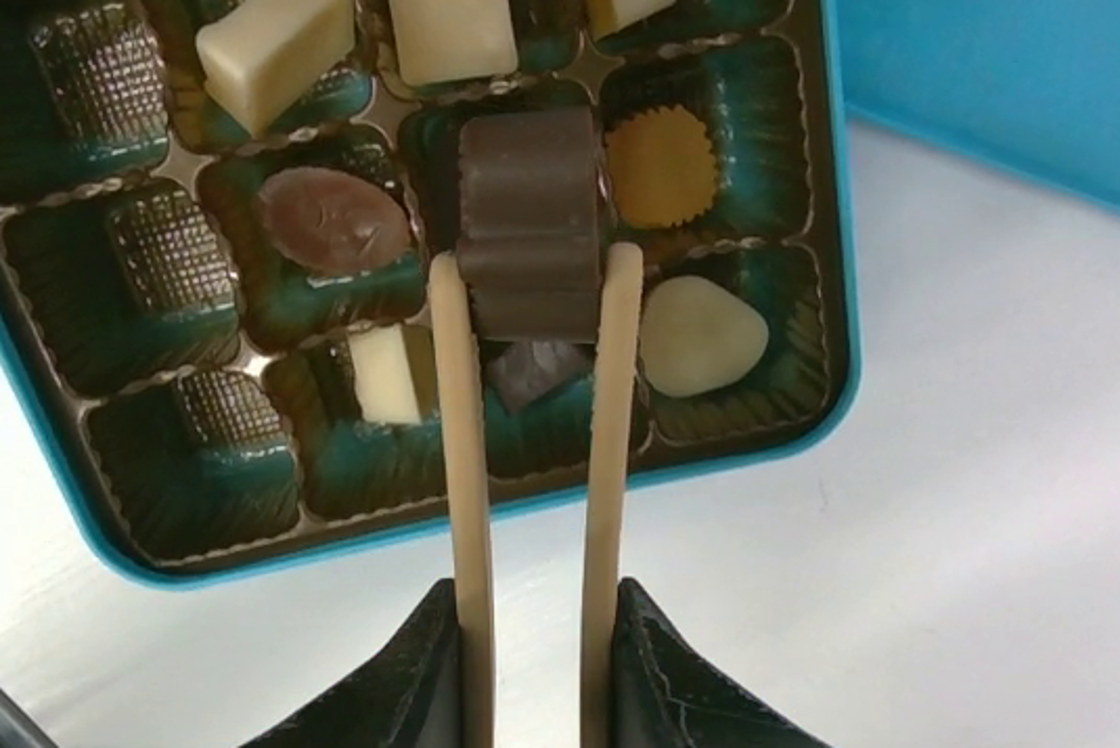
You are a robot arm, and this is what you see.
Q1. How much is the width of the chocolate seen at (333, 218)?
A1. 2.3 centimeters.

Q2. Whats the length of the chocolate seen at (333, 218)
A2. 3.3 centimeters.

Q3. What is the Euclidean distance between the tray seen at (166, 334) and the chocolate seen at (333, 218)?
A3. 5.0 centimeters.

